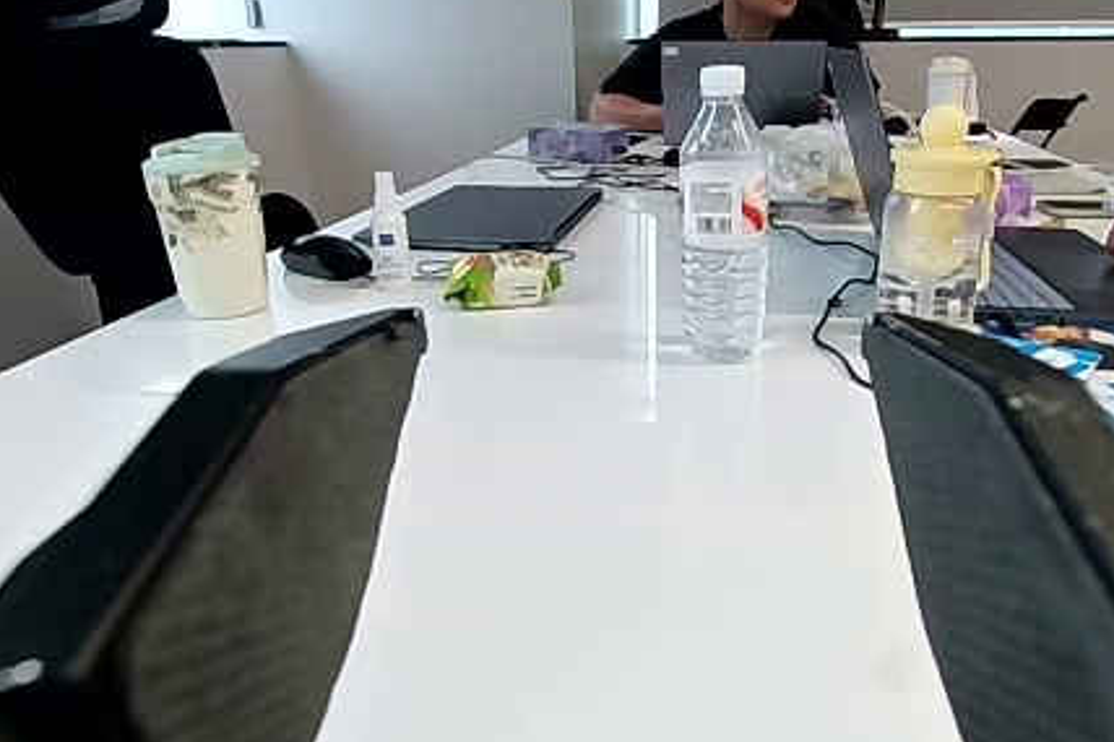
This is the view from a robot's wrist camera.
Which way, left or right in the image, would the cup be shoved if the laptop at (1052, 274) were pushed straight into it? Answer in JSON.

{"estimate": "left"}

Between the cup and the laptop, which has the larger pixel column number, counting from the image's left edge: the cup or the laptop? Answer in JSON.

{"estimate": "the laptop"}

